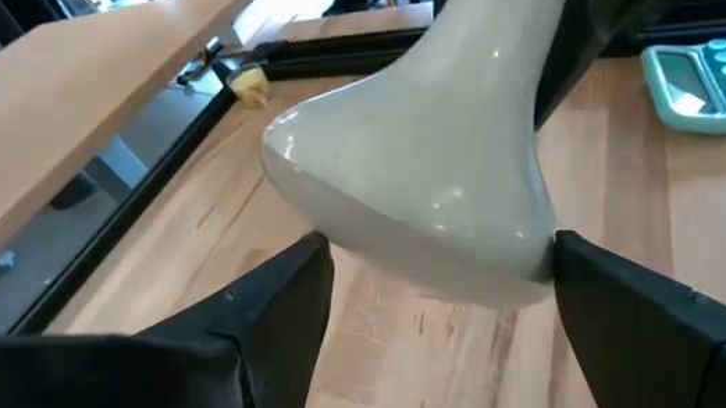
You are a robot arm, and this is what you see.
Question: To aim at the globe at <415, 190>, where should the TCP go, across and up or down? Answer in a sentence.
Answer: Slide 0.2 inches left and 0.8 inches up.

